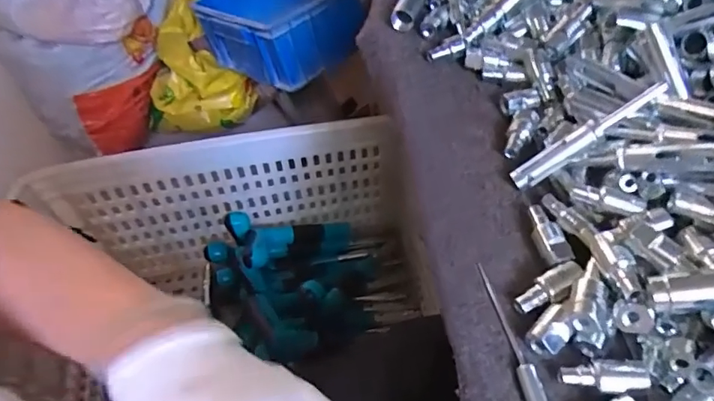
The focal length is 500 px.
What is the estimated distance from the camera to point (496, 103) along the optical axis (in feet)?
1.516

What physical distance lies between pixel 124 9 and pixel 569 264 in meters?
1.112

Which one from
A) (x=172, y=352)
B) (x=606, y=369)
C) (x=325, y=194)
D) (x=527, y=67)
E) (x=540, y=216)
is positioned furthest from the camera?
(x=325, y=194)

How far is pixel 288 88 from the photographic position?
962 millimetres

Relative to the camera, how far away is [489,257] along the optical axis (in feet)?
1.192

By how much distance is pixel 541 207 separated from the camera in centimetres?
37.5

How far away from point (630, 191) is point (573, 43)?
0.163 meters

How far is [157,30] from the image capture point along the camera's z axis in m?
1.224

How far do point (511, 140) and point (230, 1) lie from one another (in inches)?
37.64

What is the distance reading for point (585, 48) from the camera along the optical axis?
0.443 m

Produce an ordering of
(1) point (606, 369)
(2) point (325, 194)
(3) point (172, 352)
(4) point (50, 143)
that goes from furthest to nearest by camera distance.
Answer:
(4) point (50, 143)
(2) point (325, 194)
(1) point (606, 369)
(3) point (172, 352)

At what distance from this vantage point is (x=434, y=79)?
1.622 ft

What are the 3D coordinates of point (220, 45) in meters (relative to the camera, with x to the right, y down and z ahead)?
(-0.284, -0.329, 1.112)

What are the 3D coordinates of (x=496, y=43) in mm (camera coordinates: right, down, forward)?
(137, -153, 480)

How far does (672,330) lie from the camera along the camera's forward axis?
283 millimetres

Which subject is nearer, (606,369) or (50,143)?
(606,369)

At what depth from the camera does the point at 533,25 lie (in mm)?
470

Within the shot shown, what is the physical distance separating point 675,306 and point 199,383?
10.25 inches

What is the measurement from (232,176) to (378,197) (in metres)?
0.285

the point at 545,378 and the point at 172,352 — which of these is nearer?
the point at 172,352

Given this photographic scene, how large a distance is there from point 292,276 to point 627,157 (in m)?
0.706

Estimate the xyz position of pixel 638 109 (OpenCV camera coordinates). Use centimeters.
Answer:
(21.8, -7.1, 36.8)
